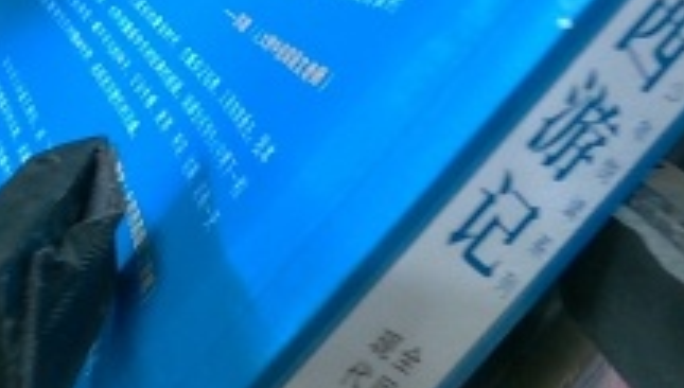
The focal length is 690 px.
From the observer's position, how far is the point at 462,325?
0.073 metres

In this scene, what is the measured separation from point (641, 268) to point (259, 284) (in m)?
0.041

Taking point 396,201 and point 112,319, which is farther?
point 112,319

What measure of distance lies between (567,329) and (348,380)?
90mm

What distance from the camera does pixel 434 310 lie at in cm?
7.0

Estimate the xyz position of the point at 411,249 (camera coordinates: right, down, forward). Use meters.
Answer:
(0.006, 0.005, 0.067)

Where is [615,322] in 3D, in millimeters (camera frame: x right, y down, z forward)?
(31, 15, 84)

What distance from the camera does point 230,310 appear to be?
0.244ft

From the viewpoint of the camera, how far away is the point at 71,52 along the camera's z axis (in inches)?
6.03

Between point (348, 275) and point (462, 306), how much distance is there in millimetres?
13

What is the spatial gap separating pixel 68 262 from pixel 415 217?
39 mm

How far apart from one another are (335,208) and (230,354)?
0.060 feet

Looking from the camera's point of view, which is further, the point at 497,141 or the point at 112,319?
the point at 112,319

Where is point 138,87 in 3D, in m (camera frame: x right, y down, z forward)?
(-0.040, -0.021, 0.132)

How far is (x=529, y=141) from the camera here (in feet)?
0.228

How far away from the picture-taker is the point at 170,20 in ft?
0.441

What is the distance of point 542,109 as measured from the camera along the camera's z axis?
6.8 centimetres

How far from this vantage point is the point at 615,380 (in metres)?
0.168

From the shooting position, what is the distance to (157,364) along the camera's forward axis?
0.256ft
